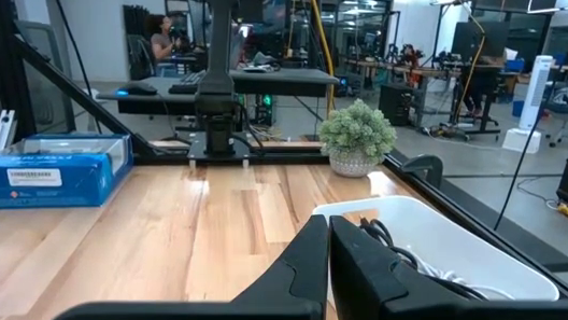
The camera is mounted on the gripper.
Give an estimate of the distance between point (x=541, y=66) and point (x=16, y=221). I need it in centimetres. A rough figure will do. The distance is about 429 centimetres.
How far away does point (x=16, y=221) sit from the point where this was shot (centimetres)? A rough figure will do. The camera is 49 centimetres from point (x=16, y=221).
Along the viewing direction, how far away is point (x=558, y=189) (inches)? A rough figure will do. Around 98 inches.
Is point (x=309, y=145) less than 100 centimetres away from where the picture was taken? Yes
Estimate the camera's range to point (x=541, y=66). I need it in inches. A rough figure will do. The camera is 134 inches from point (x=541, y=66).
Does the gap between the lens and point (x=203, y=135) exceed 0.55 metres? Yes
